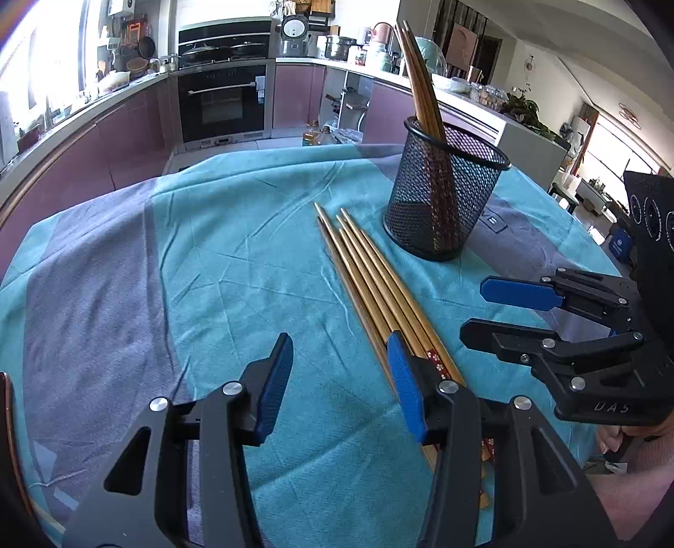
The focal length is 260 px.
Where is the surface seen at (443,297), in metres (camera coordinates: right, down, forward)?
(0.078, 0.019, 0.183)

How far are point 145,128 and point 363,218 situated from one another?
5.464ft

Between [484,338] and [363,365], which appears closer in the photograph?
[484,338]

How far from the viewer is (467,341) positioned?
0.123m

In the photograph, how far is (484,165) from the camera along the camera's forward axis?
139 millimetres

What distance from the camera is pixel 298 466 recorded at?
0.323ft

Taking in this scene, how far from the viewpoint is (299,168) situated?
26.4 centimetres

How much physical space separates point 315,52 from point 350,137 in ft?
4.010

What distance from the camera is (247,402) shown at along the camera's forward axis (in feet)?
0.238

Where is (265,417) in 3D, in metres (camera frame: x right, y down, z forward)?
(-0.024, 0.046, 0.072)

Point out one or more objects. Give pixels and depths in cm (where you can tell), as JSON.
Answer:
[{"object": "black mesh cup", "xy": [442, 198]}, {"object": "oven", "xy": [223, 101], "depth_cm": 169.8}]

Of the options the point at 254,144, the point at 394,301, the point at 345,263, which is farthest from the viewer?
the point at 254,144

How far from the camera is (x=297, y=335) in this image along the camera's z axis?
0.148m

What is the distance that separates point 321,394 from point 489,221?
0.883ft

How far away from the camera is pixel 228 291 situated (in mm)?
160

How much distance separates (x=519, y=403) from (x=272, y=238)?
189 millimetres

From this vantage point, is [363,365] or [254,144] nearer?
[363,365]

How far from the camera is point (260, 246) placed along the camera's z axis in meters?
0.190
